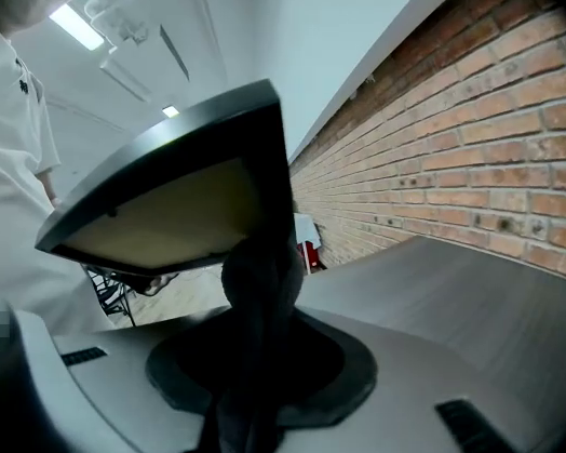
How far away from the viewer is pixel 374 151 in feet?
2.404

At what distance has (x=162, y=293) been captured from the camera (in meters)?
2.359

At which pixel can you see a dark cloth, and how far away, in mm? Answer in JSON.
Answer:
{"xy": [256, 311], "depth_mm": 82}

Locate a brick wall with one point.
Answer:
(486, 160)

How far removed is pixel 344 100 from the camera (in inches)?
28.17

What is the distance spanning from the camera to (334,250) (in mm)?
1632

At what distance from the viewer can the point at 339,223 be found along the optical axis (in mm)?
1356

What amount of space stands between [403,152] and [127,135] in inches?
189.41

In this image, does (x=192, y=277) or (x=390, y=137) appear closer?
(x=390, y=137)

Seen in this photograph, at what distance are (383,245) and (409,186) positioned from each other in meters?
0.380

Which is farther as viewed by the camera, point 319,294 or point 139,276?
point 319,294

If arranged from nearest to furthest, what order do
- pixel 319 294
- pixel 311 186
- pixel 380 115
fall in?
pixel 319 294 → pixel 380 115 → pixel 311 186

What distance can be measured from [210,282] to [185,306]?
0.717 meters

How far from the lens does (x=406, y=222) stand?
0.649 metres

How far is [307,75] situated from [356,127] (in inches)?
18.45

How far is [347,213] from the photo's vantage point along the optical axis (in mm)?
1194

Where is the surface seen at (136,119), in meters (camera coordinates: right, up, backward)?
(-2.895, 2.181, -2.178)

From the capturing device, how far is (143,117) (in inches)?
86.99

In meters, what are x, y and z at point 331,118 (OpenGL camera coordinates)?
(0.342, 0.740, -0.995)
